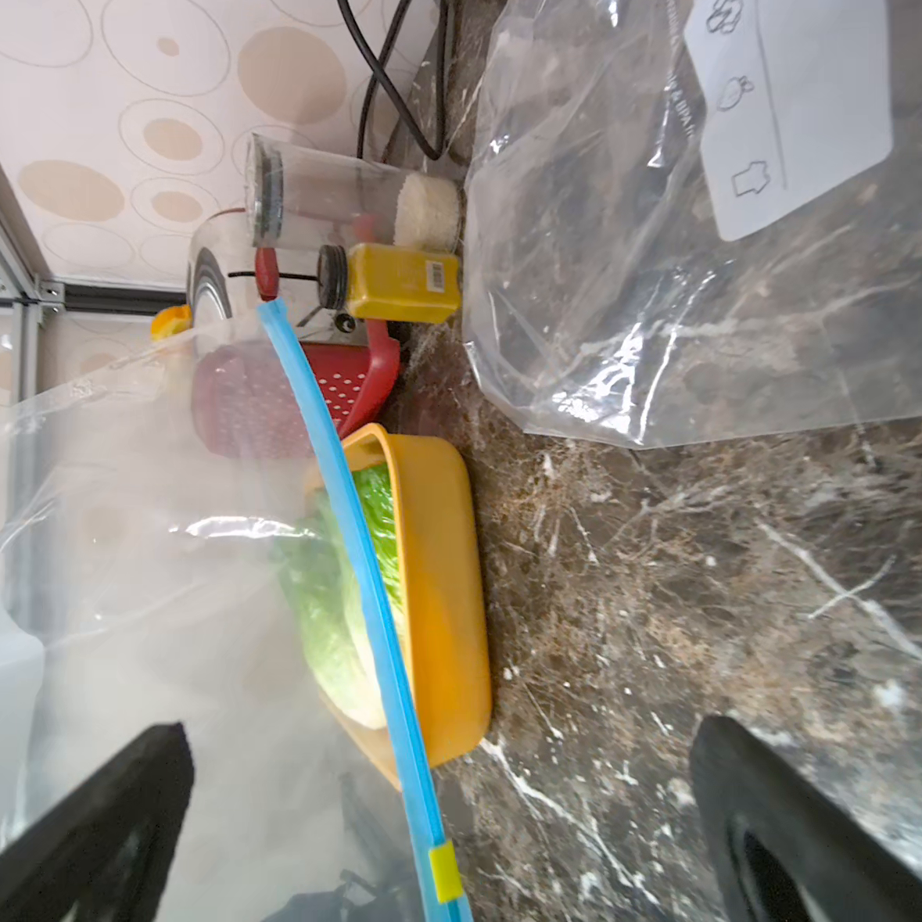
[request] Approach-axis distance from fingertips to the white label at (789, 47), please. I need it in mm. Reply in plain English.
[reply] 140 millimeters in the pointing direction.
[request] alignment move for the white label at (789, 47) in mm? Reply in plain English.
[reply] Move 109 millimeters to the right and 120 millimeters up to align with the white label at (789, 47).
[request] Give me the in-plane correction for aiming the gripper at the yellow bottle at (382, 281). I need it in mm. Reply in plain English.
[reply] I'd say 45 millimeters to the left and 20 millimeters up.
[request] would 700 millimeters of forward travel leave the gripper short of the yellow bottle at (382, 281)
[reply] nope
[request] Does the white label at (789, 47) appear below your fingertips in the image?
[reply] Nope.
